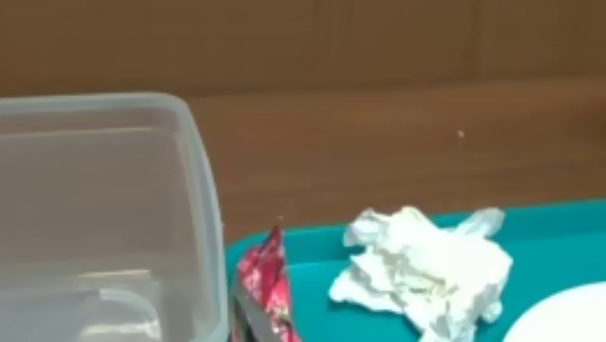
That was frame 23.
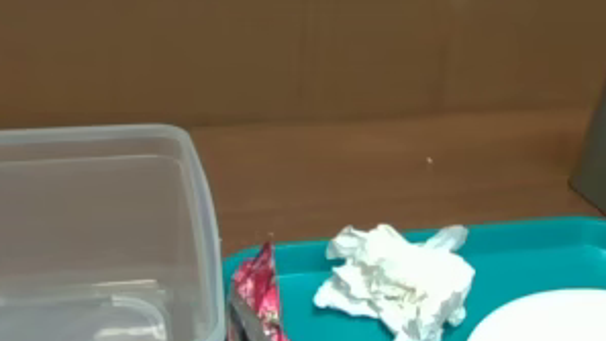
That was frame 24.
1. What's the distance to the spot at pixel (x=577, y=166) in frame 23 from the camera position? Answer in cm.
53.5 cm
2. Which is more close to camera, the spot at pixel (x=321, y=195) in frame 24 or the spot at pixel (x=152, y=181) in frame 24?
The spot at pixel (x=152, y=181) in frame 24
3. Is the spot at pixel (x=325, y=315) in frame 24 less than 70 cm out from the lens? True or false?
True
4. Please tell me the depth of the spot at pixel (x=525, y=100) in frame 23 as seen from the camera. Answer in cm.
63.1 cm
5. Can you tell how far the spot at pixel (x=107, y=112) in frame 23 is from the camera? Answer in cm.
34.3 cm
